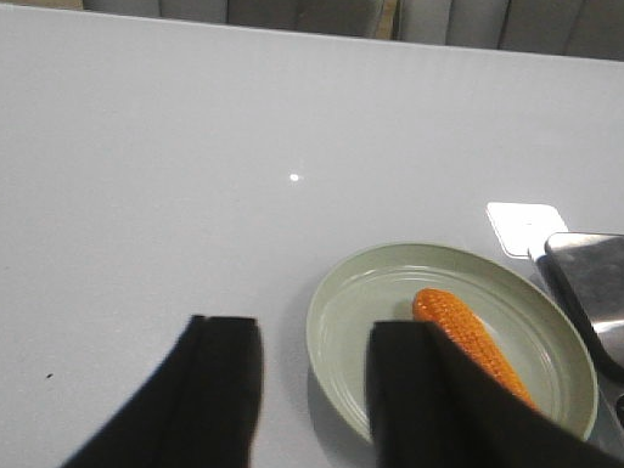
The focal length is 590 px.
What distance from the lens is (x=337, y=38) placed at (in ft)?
2.732

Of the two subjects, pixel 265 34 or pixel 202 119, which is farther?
pixel 265 34

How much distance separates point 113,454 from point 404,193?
51.8 cm

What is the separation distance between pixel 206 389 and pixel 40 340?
0.357 meters

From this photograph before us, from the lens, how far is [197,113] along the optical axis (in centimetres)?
63.8

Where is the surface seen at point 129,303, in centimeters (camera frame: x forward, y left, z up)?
(43.5, 13.2, -5.0)

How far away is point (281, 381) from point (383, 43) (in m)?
0.588

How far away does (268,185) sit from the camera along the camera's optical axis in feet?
1.841

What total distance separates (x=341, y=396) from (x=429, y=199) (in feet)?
0.838

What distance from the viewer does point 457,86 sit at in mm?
768

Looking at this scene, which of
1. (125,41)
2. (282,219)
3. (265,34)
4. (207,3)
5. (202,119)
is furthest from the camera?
(207,3)

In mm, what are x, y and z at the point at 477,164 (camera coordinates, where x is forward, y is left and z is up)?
(633, -176, 74)

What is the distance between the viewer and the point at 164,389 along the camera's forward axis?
0.090 metres

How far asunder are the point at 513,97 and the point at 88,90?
1.692 feet

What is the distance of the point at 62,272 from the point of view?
449 mm

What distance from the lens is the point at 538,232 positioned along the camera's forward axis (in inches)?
21.97

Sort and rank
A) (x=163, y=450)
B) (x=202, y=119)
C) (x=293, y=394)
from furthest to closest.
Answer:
1. (x=202, y=119)
2. (x=293, y=394)
3. (x=163, y=450)

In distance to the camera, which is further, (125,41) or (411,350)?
(125,41)

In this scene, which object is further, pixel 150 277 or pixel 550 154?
pixel 550 154

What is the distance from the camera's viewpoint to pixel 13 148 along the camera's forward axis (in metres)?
0.553

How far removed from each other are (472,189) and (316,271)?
0.692 feet

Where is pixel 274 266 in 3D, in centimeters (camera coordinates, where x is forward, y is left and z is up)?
(47.9, 3.0, -2.6)

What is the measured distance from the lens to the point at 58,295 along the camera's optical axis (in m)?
0.433
